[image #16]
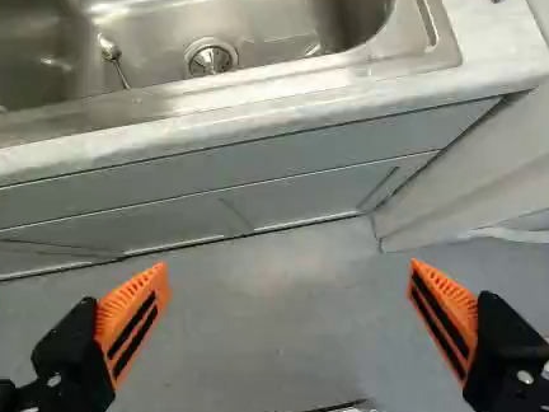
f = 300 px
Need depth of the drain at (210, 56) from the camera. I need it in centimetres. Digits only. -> 56.6
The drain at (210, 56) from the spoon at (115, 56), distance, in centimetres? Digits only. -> 17.9
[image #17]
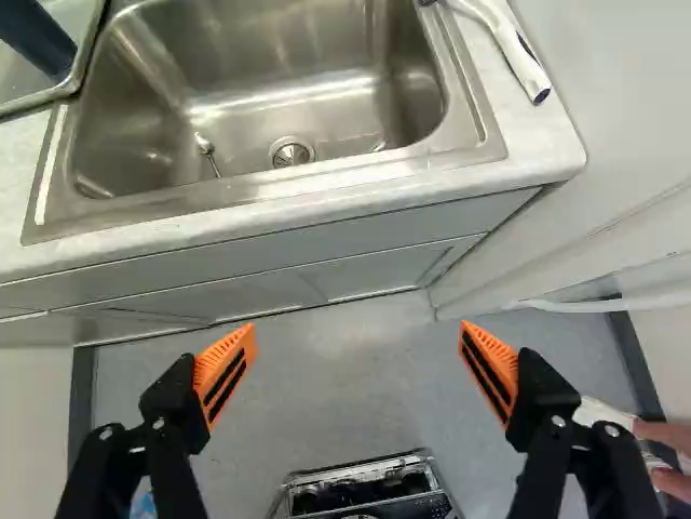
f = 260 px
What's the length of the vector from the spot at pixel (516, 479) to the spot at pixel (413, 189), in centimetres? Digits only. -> 122.2
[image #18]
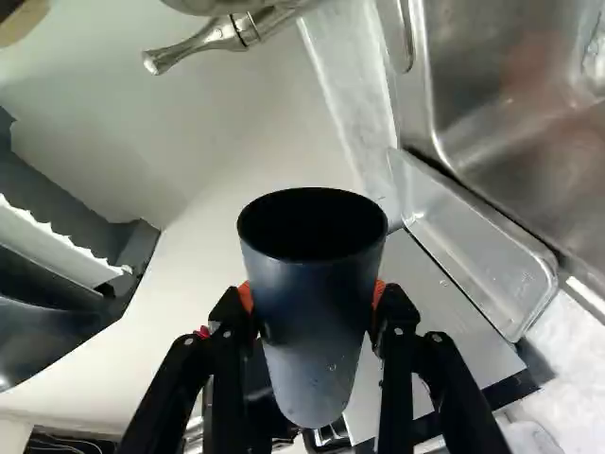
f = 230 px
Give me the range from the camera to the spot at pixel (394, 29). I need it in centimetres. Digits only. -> 26.9
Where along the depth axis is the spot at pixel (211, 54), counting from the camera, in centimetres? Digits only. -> 32.8
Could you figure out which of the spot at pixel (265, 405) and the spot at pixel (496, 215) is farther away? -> spot at pixel (265, 405)
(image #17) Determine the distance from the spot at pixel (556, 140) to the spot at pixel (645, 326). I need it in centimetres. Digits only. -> 111.8
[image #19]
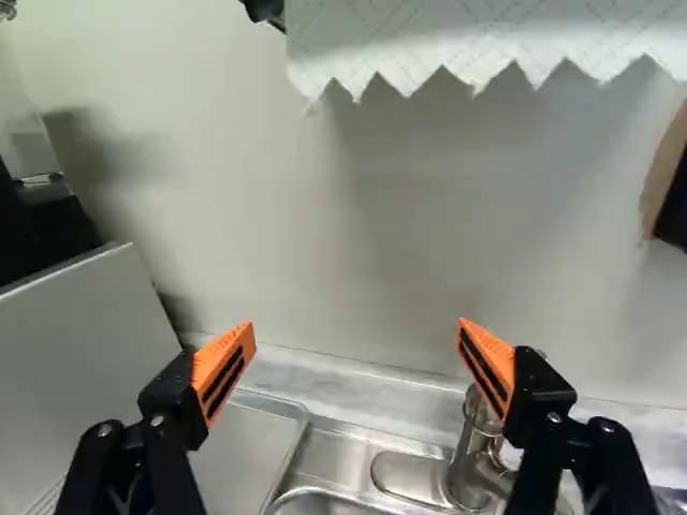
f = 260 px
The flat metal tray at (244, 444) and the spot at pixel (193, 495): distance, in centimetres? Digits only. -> 42.1
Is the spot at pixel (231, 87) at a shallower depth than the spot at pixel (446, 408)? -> Yes
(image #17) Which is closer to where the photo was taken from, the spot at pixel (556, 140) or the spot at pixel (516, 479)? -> spot at pixel (556, 140)
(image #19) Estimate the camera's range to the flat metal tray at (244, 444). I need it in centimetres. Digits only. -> 41.7
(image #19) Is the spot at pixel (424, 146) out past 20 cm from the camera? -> Yes
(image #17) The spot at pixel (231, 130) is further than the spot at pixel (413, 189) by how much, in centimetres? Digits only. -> 27.5
